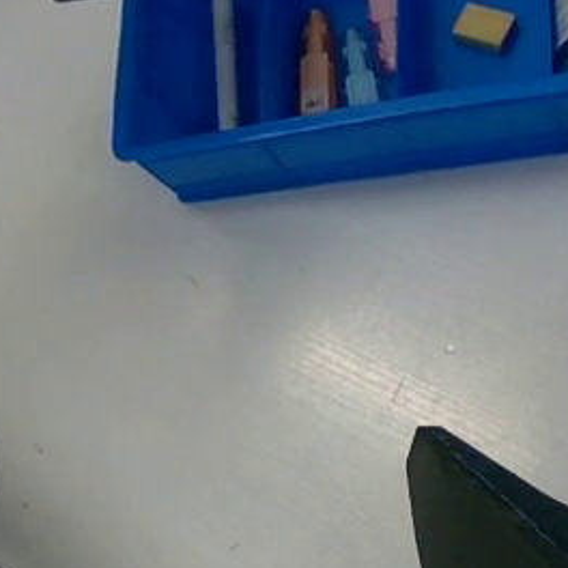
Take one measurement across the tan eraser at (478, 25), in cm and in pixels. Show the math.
Real span ~ 3.3 cm
Edges: (458, 20), (510, 34)
Span in pixels = sqrt((510 - 458)**2 + (34 - 20)**2) = 54 px
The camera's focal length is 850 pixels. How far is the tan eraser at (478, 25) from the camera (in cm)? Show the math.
Depth = focal length * real span / span in pixels = 850 * 3.3 / 54 = 51.9 cm
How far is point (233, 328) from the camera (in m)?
0.554
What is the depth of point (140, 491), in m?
0.553
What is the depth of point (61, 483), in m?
0.581
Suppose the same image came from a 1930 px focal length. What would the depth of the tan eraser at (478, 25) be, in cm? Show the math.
Depth = focal length * real span / span in pixels = 1930 * 3.3 / 54 = 117.9 cm
